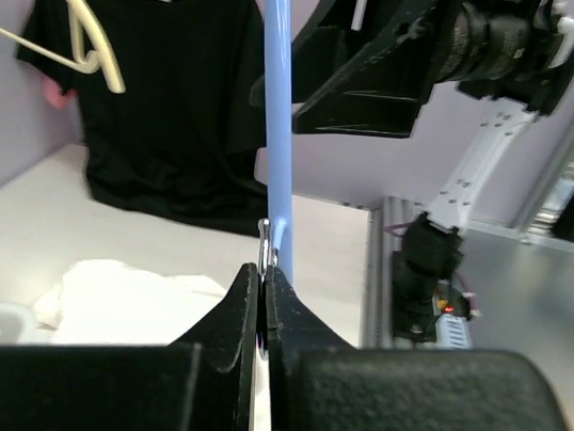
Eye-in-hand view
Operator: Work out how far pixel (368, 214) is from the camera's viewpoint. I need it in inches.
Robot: Roughly 35.2in from the viewpoint.
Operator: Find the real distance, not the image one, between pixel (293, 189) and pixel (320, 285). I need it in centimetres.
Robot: ~35.7cm
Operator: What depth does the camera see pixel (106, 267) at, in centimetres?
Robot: Around 59.9cm.
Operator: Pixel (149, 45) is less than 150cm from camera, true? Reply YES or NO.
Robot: YES
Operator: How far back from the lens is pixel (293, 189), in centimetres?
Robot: Roughly 99.5cm.
